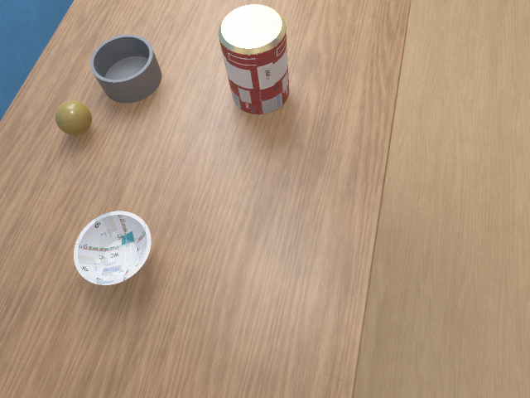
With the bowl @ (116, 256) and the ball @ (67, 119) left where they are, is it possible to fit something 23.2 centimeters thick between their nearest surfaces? No
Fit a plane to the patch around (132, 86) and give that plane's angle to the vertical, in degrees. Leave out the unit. 0
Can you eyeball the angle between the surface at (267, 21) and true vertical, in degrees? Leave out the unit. 90
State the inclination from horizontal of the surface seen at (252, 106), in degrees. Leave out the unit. 90
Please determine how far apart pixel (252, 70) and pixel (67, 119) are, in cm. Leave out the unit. 23.3
